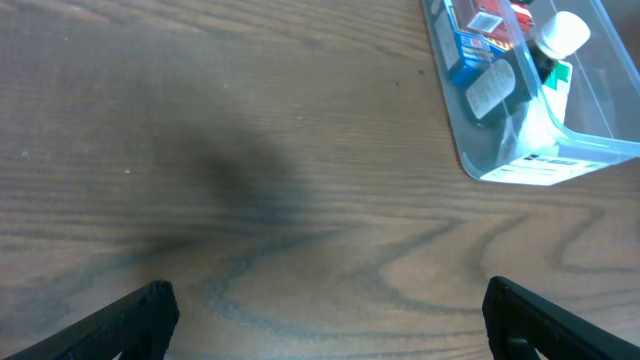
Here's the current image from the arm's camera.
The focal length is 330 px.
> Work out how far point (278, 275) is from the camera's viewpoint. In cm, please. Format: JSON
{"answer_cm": 22.4}
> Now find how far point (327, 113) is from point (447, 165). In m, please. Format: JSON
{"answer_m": 0.124}
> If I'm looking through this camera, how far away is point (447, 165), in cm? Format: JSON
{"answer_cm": 30.7}
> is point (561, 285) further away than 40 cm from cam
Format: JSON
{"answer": false}
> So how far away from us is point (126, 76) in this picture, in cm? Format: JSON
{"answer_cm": 24.6}
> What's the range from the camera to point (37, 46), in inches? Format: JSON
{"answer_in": 9.2}
